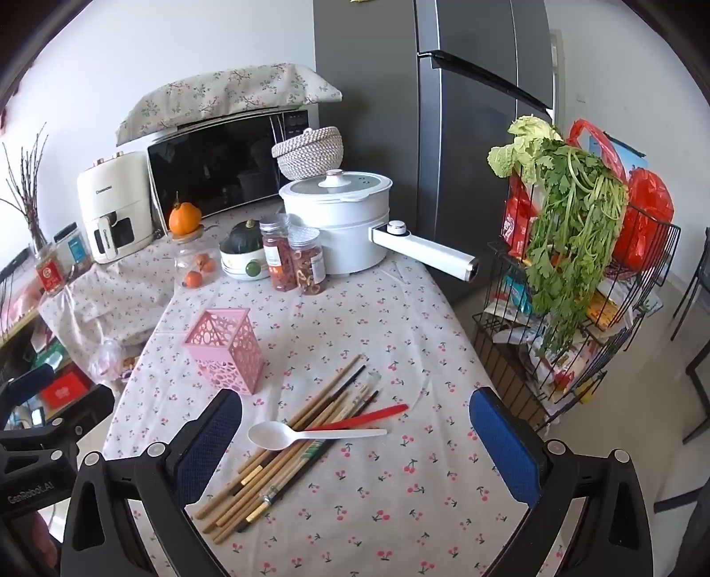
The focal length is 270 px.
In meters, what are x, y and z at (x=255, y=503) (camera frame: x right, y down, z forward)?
(-0.110, 0.206, 0.228)

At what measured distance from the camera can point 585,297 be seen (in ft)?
0.773

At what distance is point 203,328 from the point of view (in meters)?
0.337

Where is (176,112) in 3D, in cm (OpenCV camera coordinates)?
(-41.7, -46.3, 39.8)

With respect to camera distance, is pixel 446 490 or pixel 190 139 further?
pixel 190 139

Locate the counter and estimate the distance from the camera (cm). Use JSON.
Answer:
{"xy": [399, 488], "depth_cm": 24.3}

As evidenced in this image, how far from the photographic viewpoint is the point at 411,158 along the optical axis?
626mm

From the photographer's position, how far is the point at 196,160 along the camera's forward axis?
521 millimetres

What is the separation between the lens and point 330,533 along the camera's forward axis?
204 millimetres

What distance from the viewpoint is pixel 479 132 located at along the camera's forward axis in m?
0.577

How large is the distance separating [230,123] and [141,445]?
0.711 meters

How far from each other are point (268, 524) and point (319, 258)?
42.6 centimetres

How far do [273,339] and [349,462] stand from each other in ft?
0.790

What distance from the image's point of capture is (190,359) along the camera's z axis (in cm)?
40.2

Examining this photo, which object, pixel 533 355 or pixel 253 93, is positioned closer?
pixel 533 355

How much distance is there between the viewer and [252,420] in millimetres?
318

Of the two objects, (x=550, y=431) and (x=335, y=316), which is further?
(x=550, y=431)

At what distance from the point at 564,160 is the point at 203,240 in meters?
0.676
